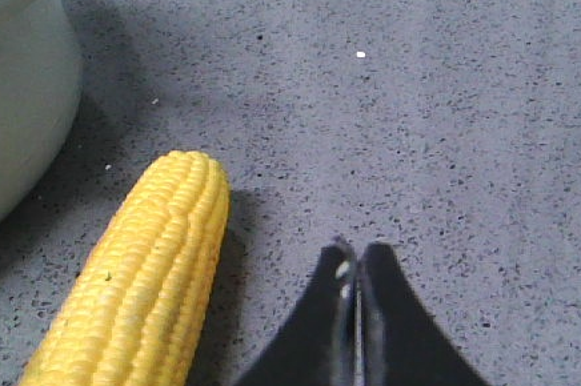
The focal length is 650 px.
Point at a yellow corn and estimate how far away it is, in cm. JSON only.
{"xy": [103, 380], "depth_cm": 19.4}
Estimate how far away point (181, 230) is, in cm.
24.2
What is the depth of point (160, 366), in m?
0.208
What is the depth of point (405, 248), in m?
0.281
